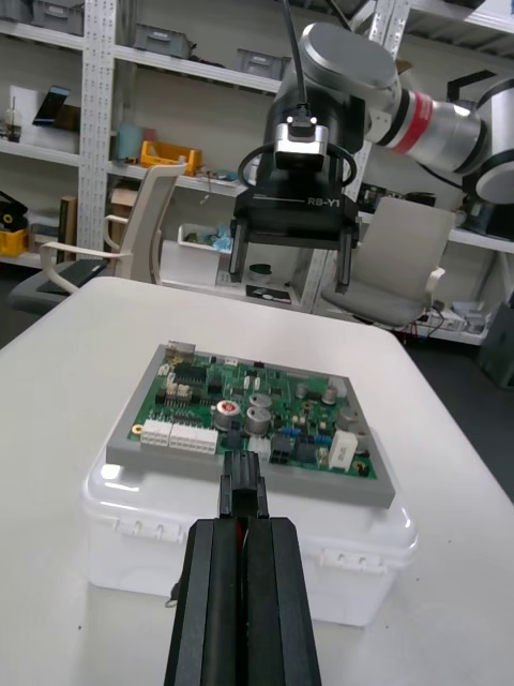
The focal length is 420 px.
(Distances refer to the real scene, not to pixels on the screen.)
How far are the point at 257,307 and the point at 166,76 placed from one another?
7.720 ft

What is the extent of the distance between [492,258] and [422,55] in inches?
57.12

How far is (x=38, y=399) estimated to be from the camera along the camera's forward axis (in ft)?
1.778

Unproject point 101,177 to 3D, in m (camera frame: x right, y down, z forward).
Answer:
(-0.905, -0.976, 2.484)

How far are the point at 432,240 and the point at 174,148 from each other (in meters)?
1.682

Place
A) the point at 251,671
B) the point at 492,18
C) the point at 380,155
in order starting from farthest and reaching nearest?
the point at 380,155
the point at 492,18
the point at 251,671

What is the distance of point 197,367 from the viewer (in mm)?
380

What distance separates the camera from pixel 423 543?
43.9cm

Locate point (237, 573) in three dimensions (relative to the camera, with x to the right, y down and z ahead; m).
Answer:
(-0.004, 0.053, 0.094)

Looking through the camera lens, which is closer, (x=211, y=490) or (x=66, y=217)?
(x=211, y=490)

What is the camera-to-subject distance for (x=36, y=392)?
1.823 ft

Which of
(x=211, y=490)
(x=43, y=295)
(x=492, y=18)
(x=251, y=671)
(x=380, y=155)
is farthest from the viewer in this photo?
(x=380, y=155)

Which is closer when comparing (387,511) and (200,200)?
(387,511)

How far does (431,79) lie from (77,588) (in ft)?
10.488

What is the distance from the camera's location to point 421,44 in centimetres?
254.6

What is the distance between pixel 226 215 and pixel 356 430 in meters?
2.713

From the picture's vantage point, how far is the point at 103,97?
2321 millimetres

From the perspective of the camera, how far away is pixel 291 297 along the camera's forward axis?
2871 millimetres

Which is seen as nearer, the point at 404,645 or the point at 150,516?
the point at 150,516

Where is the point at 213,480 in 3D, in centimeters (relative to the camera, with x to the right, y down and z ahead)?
(-2.7, 9.4, 28.2)

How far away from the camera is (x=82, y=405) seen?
547 millimetres

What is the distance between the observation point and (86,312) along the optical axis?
0.817 metres

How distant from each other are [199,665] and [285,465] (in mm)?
217
